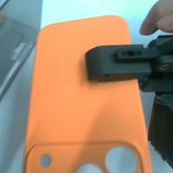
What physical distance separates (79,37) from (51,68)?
0.035 meters

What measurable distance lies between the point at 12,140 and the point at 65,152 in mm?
88

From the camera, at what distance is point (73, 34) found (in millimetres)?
165

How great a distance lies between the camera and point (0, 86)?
210mm

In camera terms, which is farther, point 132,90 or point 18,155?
point 18,155

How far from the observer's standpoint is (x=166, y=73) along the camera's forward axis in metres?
0.164

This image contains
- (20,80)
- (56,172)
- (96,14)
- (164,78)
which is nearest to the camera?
(56,172)

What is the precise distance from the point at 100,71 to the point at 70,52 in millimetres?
37

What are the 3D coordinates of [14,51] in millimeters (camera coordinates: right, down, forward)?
(-84, -41, 237)

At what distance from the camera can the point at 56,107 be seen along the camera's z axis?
0.134 metres

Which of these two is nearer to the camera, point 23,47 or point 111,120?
point 111,120

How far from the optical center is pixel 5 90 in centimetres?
21.0

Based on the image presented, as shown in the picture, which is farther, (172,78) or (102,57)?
(172,78)

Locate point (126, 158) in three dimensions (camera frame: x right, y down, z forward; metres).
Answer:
(0.038, 0.069, 0.205)

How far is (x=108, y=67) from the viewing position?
5.17 inches

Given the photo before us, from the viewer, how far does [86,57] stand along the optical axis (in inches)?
5.71

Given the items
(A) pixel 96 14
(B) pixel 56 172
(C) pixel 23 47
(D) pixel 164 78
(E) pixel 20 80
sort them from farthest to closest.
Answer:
1. (A) pixel 96 14
2. (C) pixel 23 47
3. (E) pixel 20 80
4. (D) pixel 164 78
5. (B) pixel 56 172

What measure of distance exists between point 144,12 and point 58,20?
0.130 meters

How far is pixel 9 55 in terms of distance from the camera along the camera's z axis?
23.2 cm

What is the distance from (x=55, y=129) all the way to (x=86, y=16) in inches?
8.20

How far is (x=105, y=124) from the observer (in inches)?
5.15

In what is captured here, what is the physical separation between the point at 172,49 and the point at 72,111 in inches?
2.86

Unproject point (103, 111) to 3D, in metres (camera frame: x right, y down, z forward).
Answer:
(0.010, 0.016, 0.135)
